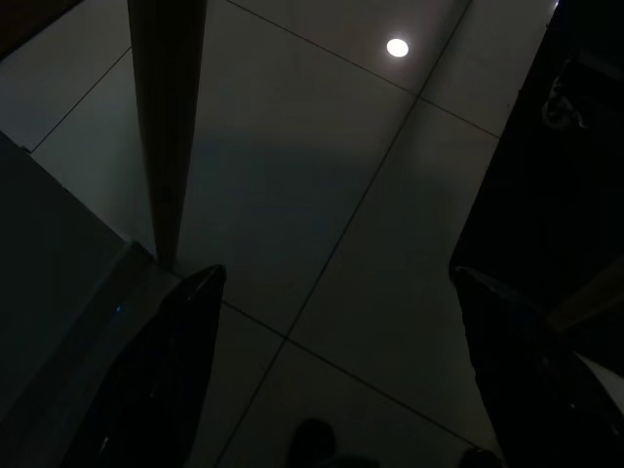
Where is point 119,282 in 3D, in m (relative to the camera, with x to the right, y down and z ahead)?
(-0.313, 0.080, 0.632)

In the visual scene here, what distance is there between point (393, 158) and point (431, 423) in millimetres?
509

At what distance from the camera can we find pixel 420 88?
87.0 centimetres

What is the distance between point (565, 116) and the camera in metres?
0.823

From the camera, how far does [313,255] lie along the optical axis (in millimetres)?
724

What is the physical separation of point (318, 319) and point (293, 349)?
2.61 inches

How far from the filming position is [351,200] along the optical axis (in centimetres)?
78.0

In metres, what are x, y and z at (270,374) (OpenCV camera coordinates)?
(-0.066, 0.233, 0.640)

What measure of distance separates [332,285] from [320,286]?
0.023 metres

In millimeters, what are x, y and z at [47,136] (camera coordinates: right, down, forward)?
(-529, -194, 771)

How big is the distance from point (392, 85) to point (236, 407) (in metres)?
0.726

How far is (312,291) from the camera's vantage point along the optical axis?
2.287 ft

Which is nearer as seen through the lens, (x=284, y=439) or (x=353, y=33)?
(x=284, y=439)

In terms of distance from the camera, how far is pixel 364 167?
80.9cm

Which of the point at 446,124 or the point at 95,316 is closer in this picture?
the point at 95,316

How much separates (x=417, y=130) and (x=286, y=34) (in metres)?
0.371

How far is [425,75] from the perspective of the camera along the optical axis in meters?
0.879

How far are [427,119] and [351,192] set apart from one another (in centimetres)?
25.2

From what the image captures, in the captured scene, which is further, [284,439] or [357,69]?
[357,69]

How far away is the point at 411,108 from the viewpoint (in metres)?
0.857

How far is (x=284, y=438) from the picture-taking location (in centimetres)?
61.0
